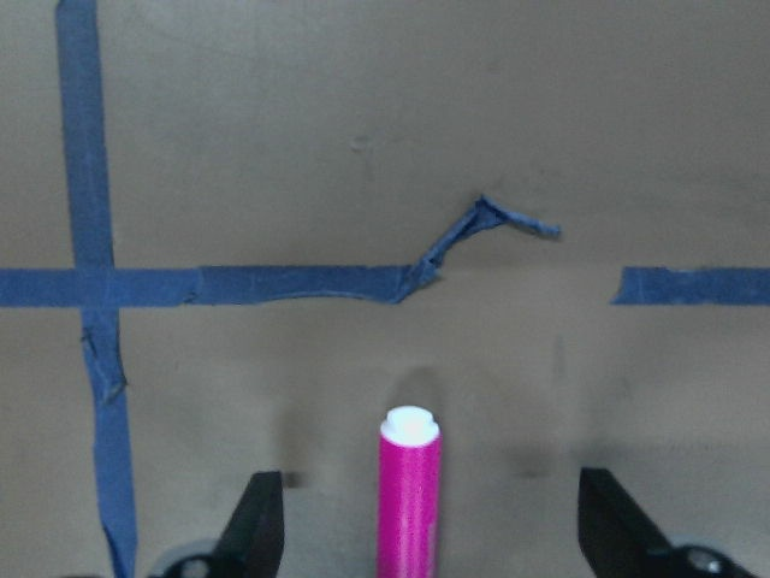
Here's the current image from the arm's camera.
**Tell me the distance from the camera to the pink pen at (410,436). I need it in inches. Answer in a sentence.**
The distance from the camera to the pink pen comes out to 5.5 inches.

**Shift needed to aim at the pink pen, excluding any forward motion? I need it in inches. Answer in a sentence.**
Getting the TCP in line with the pink pen takes 0.2 inches left and 0.9 inches up.

